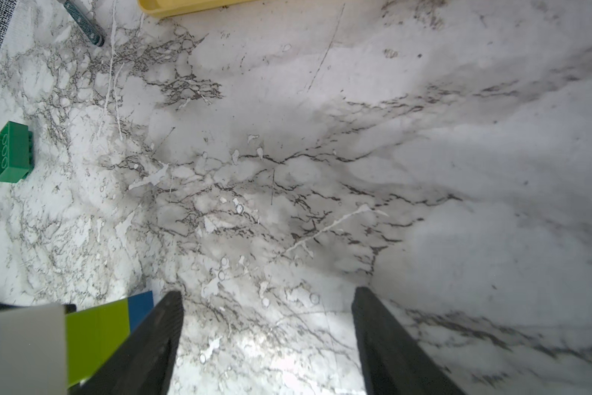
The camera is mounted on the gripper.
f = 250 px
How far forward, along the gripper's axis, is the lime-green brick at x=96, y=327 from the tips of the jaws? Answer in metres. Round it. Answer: About 0.03m, forward only.
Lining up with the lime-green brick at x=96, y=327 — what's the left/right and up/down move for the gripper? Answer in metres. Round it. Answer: Shift it 0.10m to the left and 0.06m down.
